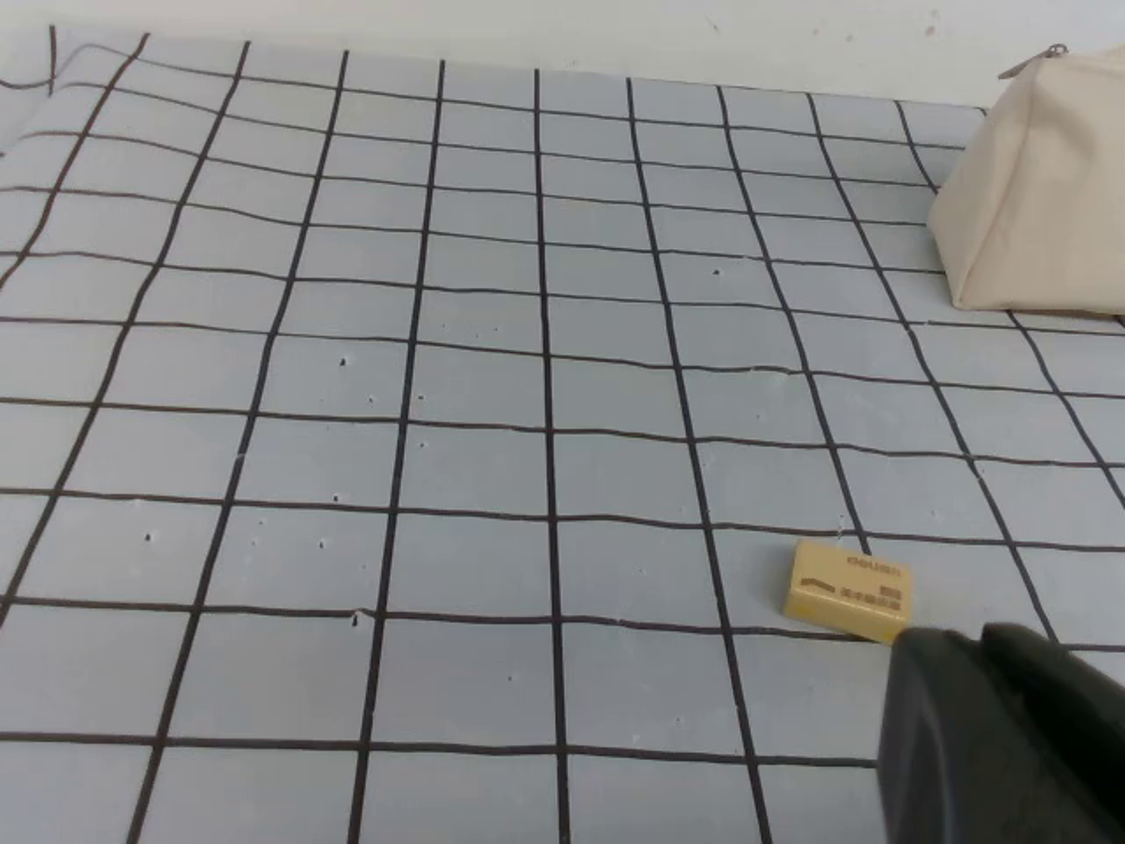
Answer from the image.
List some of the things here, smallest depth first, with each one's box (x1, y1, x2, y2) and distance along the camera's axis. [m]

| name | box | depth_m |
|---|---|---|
| yellow rectangular block | [784, 540, 912, 644] | 0.293 |
| beige fabric pouch | [928, 47, 1125, 315] | 0.399 |

